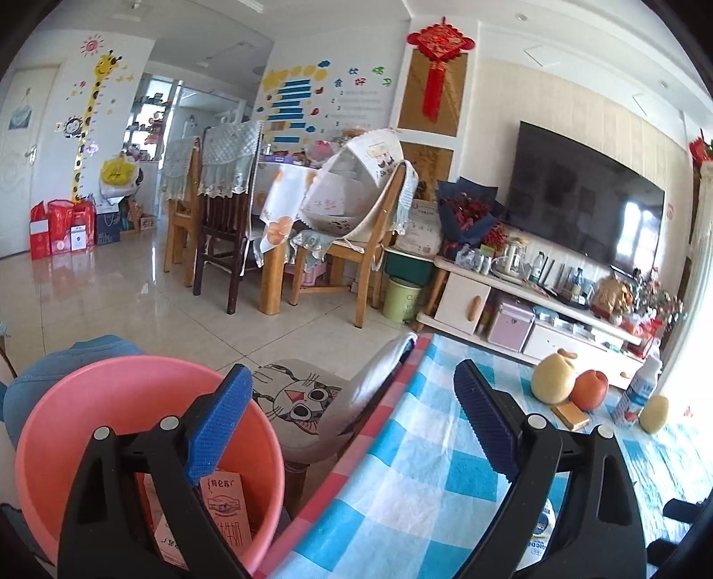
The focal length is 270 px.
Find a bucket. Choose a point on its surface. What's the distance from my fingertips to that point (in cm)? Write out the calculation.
Where the fingertips would meet: pixel (351, 362), depth ≈ 13.1 cm
Bucket: pixel (402, 294), depth ≈ 157.7 cm
Forward = object depth − fingertip depth = 157.7 − 13.1 = 144.6 cm
Right of the fingertips ≈ 29.1 cm
Down from the fingertips ≈ -1.3 cm
Straight-line distance = √(forward² + right² + down²) = √(144.6² + 29.1² + (-1.3)²) = 147.5 cm
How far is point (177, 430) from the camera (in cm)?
6.2
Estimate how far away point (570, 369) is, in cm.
30.5
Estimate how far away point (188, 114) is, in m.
3.32
